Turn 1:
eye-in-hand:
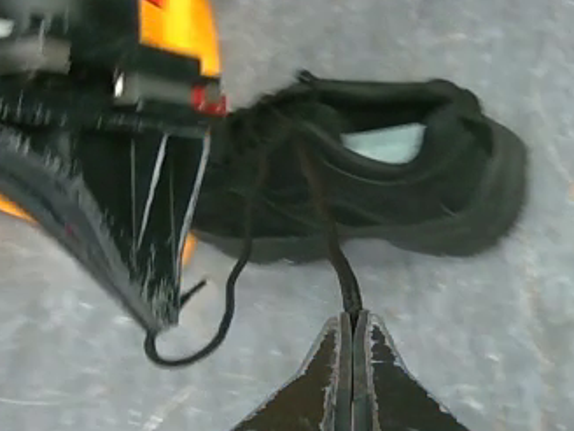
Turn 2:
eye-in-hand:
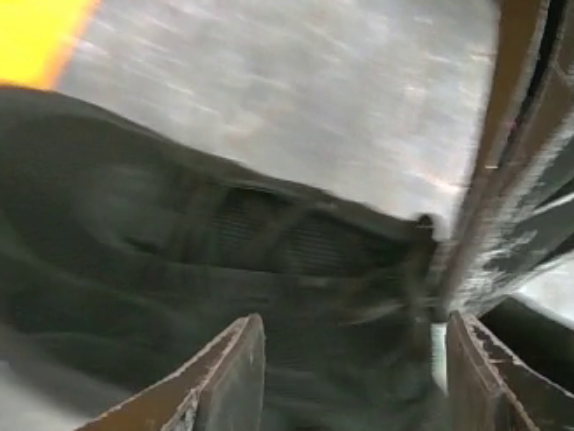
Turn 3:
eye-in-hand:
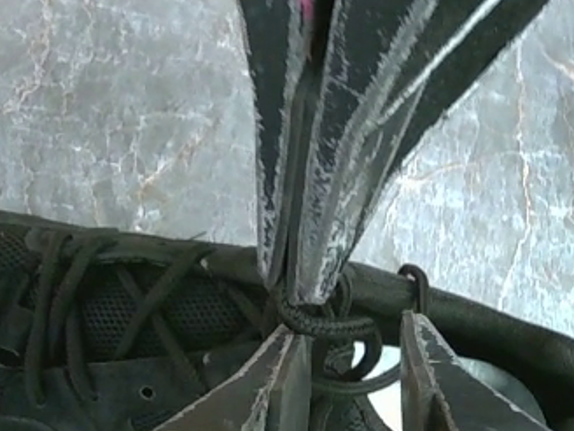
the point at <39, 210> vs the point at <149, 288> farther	The point at <39, 210>
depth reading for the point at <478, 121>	0.381 m
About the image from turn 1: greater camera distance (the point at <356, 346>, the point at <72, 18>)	The point at <72, 18>
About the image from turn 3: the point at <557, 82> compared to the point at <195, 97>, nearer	The point at <195, 97>
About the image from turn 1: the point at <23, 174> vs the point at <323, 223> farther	The point at <323, 223>
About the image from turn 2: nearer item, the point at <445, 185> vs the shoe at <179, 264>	The shoe at <179, 264>
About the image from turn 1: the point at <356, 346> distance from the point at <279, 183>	0.317 m
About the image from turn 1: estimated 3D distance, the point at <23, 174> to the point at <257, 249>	0.272 m
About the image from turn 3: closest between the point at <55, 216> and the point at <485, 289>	The point at <55, 216>
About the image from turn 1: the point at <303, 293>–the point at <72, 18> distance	0.311 m
